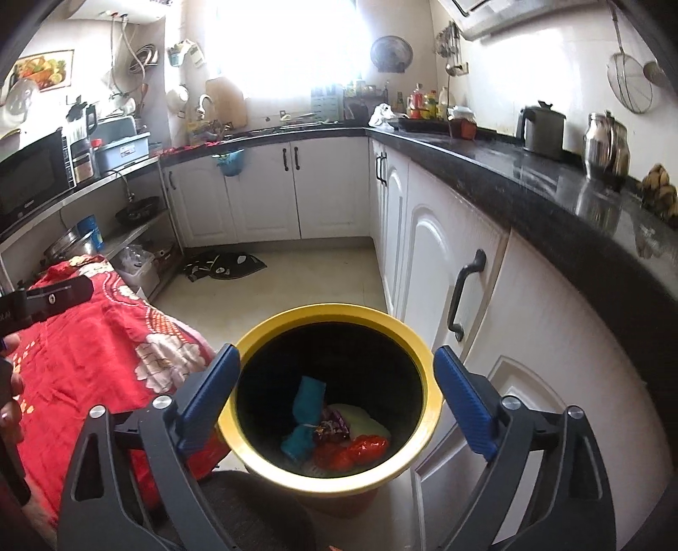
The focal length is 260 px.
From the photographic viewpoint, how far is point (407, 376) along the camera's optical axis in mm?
328

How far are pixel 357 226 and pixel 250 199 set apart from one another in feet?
2.103

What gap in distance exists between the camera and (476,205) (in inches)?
9.54

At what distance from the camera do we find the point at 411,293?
0.590 meters

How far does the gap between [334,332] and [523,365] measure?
0.909ft

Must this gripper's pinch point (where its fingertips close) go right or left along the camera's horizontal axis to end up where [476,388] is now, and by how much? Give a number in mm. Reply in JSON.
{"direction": "right", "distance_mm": 46}

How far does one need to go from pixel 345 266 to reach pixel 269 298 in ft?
1.488

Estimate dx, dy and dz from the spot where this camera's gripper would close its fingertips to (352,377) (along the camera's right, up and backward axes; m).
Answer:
(0.026, -0.135, -0.298)

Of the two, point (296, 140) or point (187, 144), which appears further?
point (187, 144)

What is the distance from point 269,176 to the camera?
4.337ft

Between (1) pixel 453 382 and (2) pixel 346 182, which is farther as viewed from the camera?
(2) pixel 346 182

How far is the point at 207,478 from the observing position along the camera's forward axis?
0.201 meters

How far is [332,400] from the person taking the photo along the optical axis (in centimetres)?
46.0

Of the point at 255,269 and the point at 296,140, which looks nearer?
the point at 296,140

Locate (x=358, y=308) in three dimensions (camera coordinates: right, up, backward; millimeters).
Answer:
(31, -44, -385)

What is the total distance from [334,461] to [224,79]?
7.246 ft

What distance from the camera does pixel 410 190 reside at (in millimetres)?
538

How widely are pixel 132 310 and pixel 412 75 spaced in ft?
6.548

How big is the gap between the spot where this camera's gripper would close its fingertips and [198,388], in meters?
0.073

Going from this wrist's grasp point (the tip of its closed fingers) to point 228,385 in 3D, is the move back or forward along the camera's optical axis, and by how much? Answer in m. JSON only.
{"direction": "back", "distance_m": 0.036}

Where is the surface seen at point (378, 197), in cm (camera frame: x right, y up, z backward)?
(18.0, 35.0, -108.0)

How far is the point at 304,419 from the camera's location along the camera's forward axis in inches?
14.93

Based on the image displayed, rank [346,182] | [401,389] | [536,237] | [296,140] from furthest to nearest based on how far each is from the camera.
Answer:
[346,182] → [296,140] → [401,389] → [536,237]

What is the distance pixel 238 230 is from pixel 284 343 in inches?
51.83

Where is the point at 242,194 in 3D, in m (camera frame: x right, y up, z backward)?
(-0.545, 0.484, -1.379)

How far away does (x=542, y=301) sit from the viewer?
0.469 ft

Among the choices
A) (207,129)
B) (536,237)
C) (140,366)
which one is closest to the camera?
(536,237)
